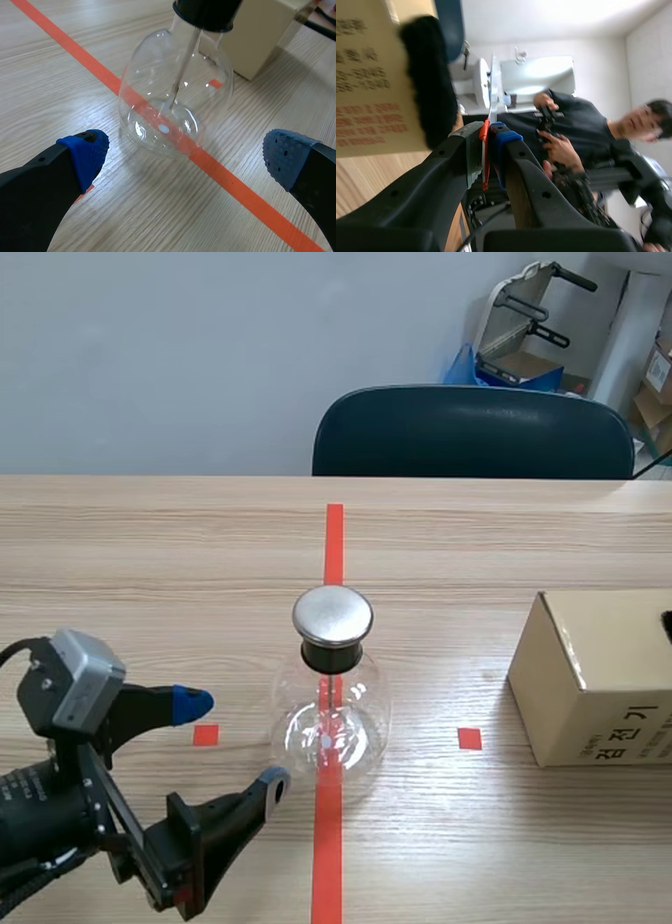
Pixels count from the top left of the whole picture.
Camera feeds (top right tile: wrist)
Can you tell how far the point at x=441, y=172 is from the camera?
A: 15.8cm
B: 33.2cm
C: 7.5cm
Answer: C
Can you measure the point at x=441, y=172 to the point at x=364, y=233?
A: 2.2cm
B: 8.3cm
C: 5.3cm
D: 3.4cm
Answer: D
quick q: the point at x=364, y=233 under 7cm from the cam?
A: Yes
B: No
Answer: A
